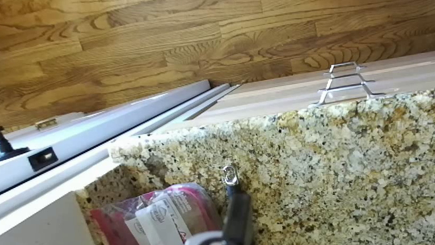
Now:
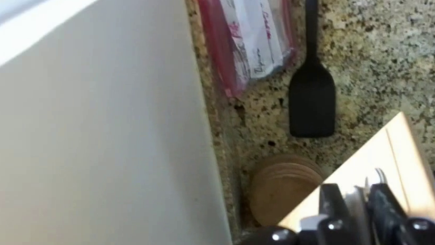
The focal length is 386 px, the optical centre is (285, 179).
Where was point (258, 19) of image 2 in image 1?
[174, 240]
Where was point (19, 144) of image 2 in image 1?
out of view
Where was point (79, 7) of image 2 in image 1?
out of view
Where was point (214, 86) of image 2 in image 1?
out of view
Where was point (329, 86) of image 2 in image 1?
out of view
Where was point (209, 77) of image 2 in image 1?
out of view
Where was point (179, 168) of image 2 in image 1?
out of view
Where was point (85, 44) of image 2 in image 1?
out of view
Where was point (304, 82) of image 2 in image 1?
out of view
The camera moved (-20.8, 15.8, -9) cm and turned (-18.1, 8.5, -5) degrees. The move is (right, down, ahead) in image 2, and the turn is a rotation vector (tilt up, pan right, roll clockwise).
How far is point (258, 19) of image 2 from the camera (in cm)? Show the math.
Same point in image 1: (174, 240)
Lens distortion: small
Corrected for the turn = (174, 240) rotated by (18.1, -8.5, 5) degrees = (108, 104)
Parallax in x = 108 − 258 = -150 px
Pixels from centre = 108 − 285 = -177 px
Depth = (focal length × move right − pixels from centre × move ahead) / parallax = (386 × (-20.8) − (-177) × (-9)) / (-150) = (-8028.8 − 1593) / (-150) = -9621.8 / (-150) = 64.1 cm
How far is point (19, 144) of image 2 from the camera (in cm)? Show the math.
Same point in image 1: out of view, so can't triangulate
Depth by eye ≈ 27.0 cm
